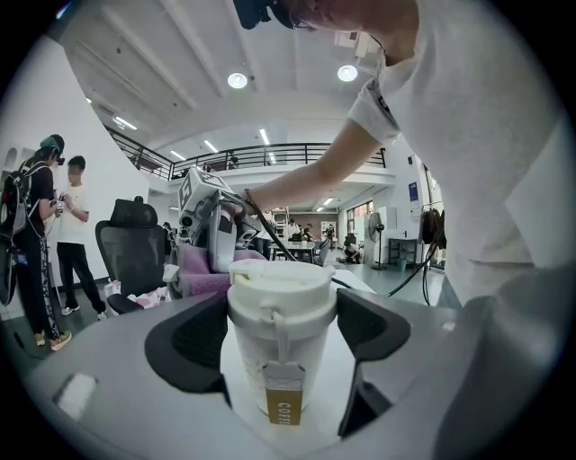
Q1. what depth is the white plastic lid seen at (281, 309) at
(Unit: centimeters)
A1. approx. 6.1 centimeters

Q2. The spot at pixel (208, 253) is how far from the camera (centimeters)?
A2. approx. 14.3 centimeters

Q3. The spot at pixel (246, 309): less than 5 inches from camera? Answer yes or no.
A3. yes

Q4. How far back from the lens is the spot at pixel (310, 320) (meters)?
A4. approx. 0.061 meters

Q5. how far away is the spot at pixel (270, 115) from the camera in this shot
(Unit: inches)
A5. approx. 170.3 inches

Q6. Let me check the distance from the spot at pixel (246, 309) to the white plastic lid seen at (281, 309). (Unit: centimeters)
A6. approx. 1.9 centimeters

